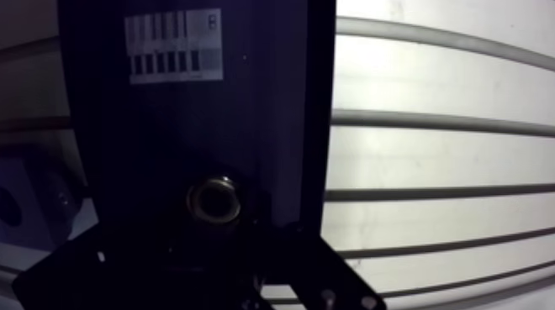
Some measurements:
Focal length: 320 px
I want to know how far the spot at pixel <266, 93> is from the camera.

Approx. 15.9 cm

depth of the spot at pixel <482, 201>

Approx. 20.1 cm

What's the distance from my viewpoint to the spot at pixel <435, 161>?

Approx. 18.5 cm

